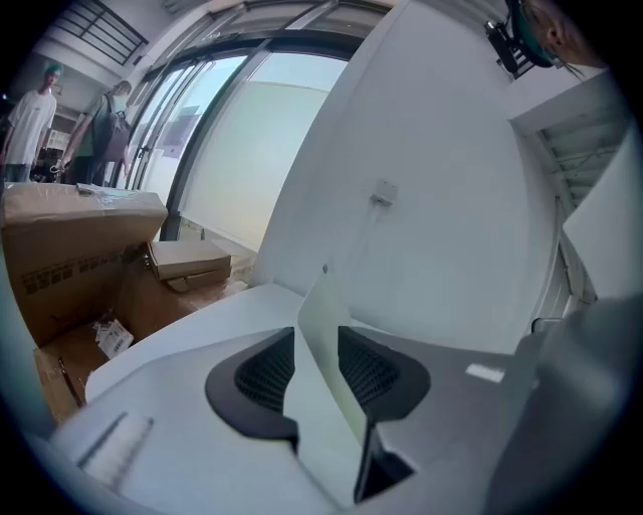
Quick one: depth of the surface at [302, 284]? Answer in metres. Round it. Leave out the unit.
0.60
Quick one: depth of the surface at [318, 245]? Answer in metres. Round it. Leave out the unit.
0.58
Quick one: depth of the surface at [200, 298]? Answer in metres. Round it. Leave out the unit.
0.37
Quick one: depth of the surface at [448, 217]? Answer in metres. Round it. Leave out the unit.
0.52
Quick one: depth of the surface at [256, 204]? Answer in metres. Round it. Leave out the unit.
0.86
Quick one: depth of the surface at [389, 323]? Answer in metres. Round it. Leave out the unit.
0.60
